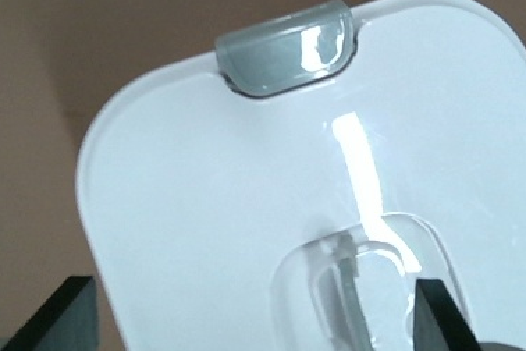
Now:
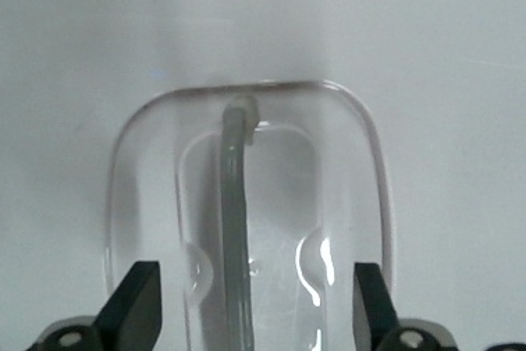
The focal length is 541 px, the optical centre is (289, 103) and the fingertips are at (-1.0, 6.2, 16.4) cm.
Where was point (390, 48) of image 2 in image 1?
[431, 178]
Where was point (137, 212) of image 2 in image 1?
[291, 325]
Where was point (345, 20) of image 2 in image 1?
[397, 170]
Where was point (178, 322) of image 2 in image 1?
out of view
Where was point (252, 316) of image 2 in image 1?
out of view
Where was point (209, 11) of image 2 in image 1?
[308, 191]
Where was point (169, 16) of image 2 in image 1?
[284, 202]
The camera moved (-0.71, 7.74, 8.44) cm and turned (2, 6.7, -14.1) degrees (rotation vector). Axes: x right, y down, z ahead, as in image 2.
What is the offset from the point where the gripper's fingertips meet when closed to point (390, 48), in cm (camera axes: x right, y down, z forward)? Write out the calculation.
Same point in image 1: (431, 178)
Lens distortion: small
With the camera's turn undone = (431, 178) rotated by (-2, -6.7, 14.1) degrees = (342, 220)
Parallax in y = 220 - 48 = 172 px
Pixels from centre = 220 - 103 = 117 px
Depth = (focal length × move down - pixels from centre × move ahead) / parallax = (541 × 7.74 - 117 × 8.44) / 172 = (4187.34 - 987.48) / 172 = 3199.86 / 172 = 18.6 cm
Right of the camera = (x - centre x) × depth / focal length = (390 - 289) × 18.6 / 541 = 3.5 cm
Down from the camera = (y - centre y) × depth / focal length = (48 - 103) × 18.6 / 541 = -1.9 cm
Offset = (right, down, depth) - fingertips = (3.5, -1.9, 18.6) - (-1.0, 6.2, 16.4) = (4.5, -8.1, 2.2) cm
Would closing now pinch that exact spot? no
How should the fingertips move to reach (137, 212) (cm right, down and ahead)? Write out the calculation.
Same point in image 1: (291, 325)
Lens distortion: small
With the camera's turn undone = (291, 325) rotated by (-2, -6.7, 14.1) degrees = (169, 336)
Parallax in y = 336 - 212 = 124 px
Pixels from centre = 336 - 103 = 233 px
Depth = (focal length × move down - pixels from centre × move ahead) / parallax = (541 × 7.74 - 233 × 8.44) / 124 = (4187.34 - 1966.52) / 124 = 2220.82 / 124 = 17.9 cm
Right of the camera = (x - centre x) × depth / focal length = (137 - 289) × 17.9 / 541 = -5.0 cm
Down from the camera = (y - centre y) × depth / focal length = (212 - 103) × 17.9 / 541 = 3.6 cm
Offset = (right, down, depth) - fingertips = (-5.0, 3.6, 17.9) - (-1.0, 6.2, 16.4) = (-4.0, -2.6, 1.5) cm
Would closing now pinch that exact spot? no
